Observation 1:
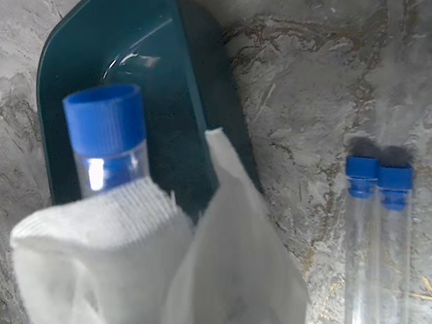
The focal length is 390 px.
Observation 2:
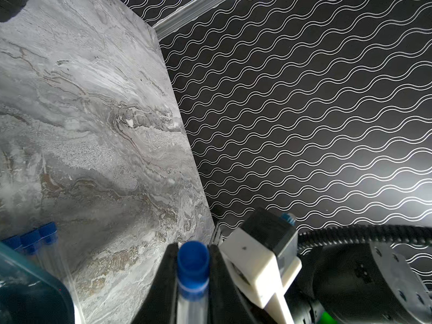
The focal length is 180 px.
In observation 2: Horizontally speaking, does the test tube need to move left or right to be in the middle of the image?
Right
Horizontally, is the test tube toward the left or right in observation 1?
Right
